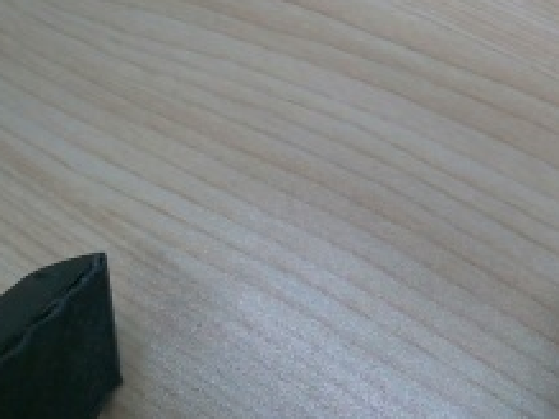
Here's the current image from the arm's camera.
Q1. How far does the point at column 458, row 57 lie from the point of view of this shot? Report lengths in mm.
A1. 132

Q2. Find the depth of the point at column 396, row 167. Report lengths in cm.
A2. 11.7

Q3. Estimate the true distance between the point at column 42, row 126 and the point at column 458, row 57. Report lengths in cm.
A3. 9.7

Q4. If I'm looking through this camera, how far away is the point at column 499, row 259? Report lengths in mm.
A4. 105

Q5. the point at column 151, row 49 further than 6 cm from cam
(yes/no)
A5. yes

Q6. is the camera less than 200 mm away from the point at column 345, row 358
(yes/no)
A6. yes

